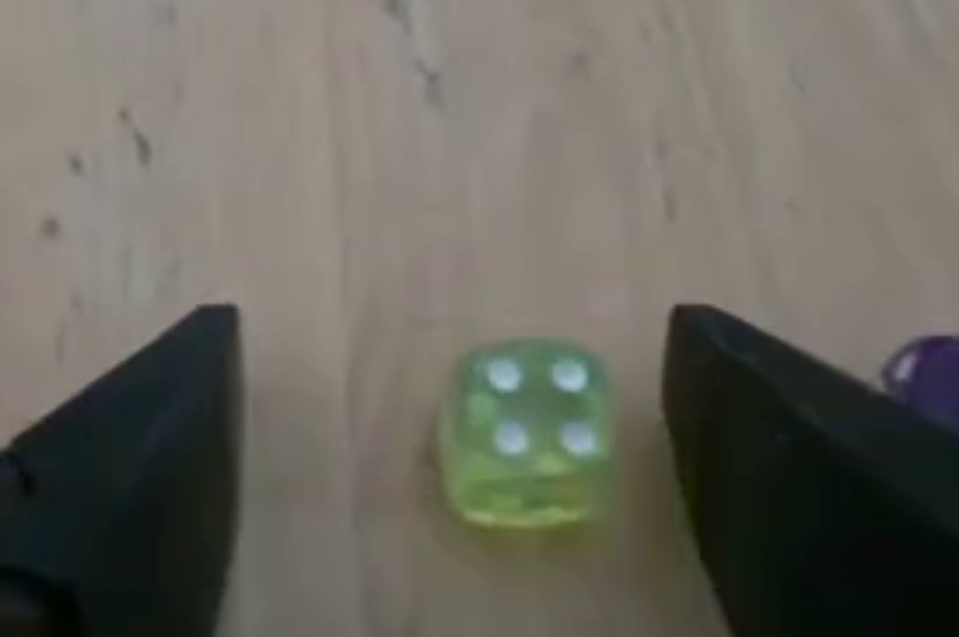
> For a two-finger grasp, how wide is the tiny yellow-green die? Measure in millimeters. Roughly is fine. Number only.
15
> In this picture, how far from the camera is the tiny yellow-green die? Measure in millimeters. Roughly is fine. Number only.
102
